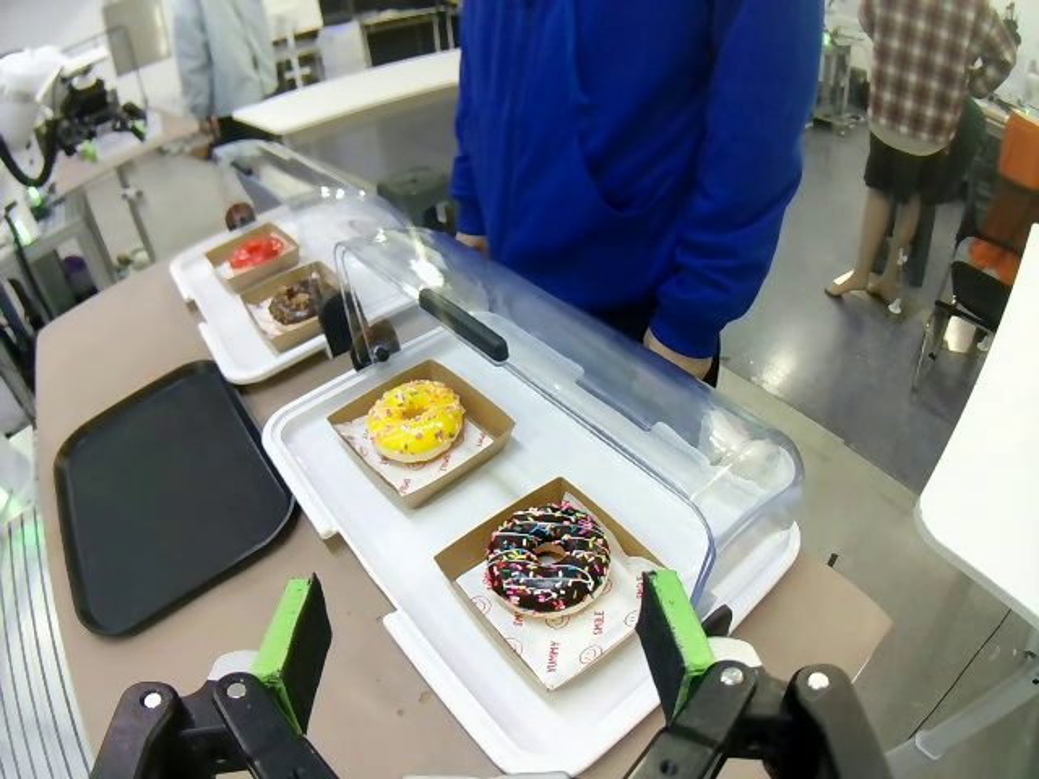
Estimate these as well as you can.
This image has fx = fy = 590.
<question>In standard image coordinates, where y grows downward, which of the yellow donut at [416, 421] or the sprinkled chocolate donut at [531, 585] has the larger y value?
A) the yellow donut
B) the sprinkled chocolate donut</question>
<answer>B)</answer>
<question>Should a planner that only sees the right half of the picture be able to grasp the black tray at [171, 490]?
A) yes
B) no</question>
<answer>B)</answer>
